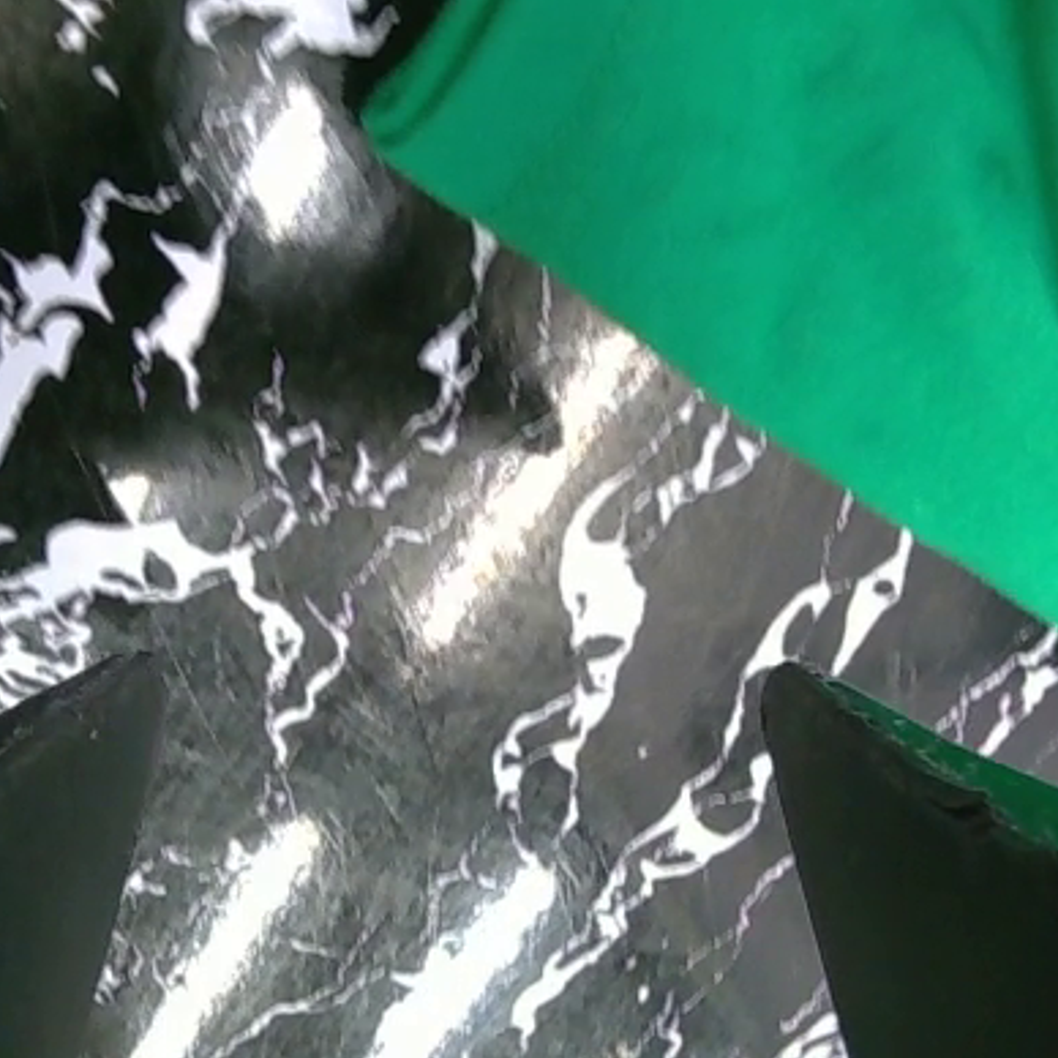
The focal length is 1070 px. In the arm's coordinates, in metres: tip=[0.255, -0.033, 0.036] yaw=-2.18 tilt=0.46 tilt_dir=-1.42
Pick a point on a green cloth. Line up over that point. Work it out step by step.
Green cloth: at (958, 178)
Spot straight below the gripper: (404, 586)
Error right in the picture ≈ 0.086 m
Error up in the picture ≈ 0.060 m
Picture right, in the arm's axes = (cos(yaw), sin(yaw)) = (cos(-2.18), sin(-2.18)) = (-0.572, -0.820)
Picture up, in the arm's axes = (-sin(yaw), cos(yaw)) = (0.820, -0.572)
Move = error right × picture right + error up × picture up = 0.086 × (-0.572, -0.820) + 0.060 × (0.820, -0.572) = (0.000, -0.105) m
New position = tip + move = (0.255, -0.033) + (0.000, -0.105) = (0.255, -0.138) m
Length of the move = √(0.000² + (-0.105)²) = 0.105 m
Lined up already (within 0.02 m)? 0.105 ≥ 0.02, so no
